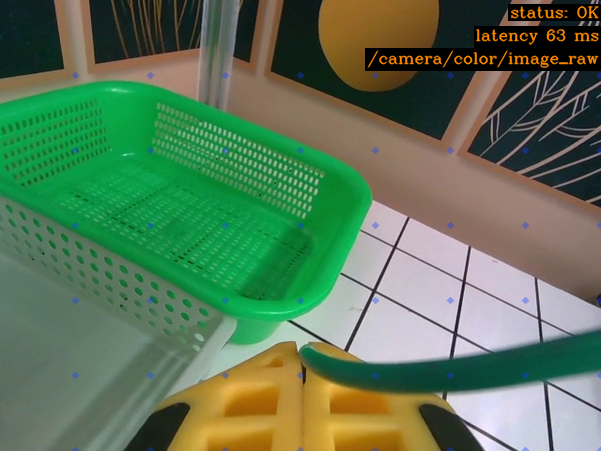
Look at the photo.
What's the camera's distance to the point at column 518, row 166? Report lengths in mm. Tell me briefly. Estimated at 535 millimeters.
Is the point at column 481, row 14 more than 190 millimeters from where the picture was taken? yes
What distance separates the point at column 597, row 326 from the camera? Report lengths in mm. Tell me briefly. I'd estimate 479 millimeters.
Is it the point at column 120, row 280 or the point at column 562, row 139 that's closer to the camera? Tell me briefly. The nearer one is the point at column 120, row 280.
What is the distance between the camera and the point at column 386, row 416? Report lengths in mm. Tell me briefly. It's roughly 61 millimeters from the lens.
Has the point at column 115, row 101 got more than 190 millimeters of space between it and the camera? yes
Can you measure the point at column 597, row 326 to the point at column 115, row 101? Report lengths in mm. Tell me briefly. I'd say 689 millimeters.
